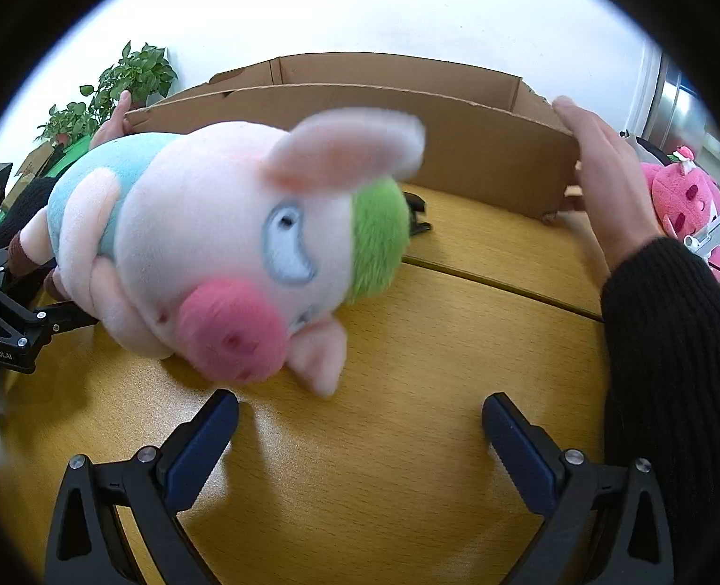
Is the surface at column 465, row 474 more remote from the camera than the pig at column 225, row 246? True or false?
true
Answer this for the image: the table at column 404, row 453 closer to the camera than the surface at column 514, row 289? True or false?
true
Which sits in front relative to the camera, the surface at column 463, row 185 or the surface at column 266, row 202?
the surface at column 266, row 202
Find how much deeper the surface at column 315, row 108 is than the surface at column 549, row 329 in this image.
around 1.3 inches
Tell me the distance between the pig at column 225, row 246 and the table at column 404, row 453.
around 3.9 inches
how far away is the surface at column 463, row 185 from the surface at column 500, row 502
around 7.9 inches
